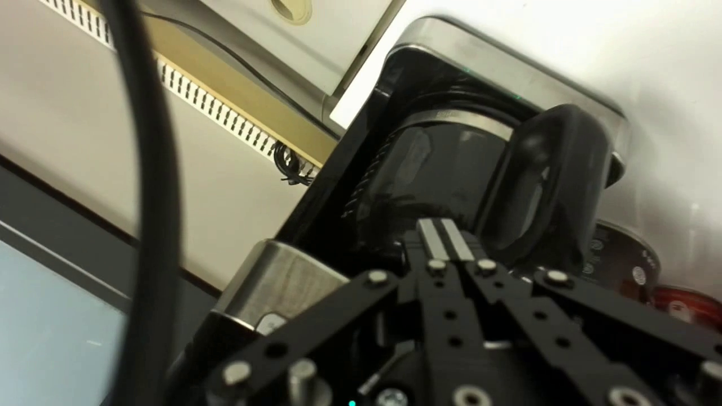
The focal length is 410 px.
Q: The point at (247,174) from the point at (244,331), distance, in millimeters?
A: 448 mm.
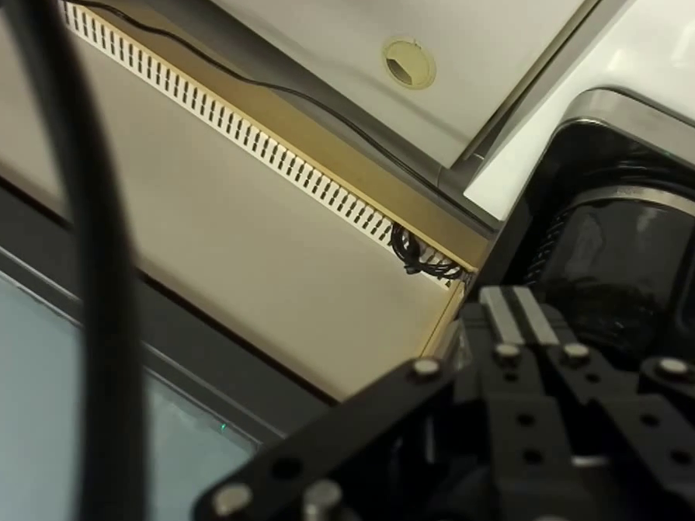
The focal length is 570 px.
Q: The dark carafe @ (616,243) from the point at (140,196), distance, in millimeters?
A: 542 mm.
